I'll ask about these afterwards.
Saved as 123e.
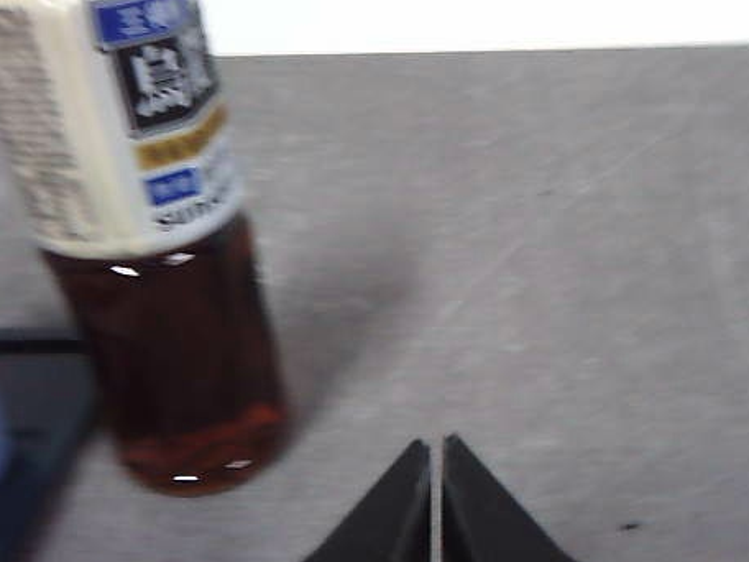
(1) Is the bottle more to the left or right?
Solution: Left.
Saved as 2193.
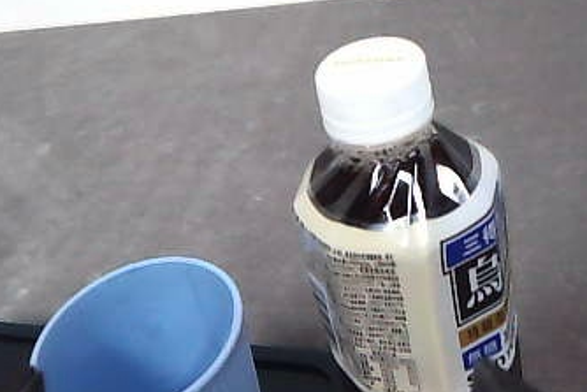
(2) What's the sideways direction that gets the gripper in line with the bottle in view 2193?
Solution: Right.
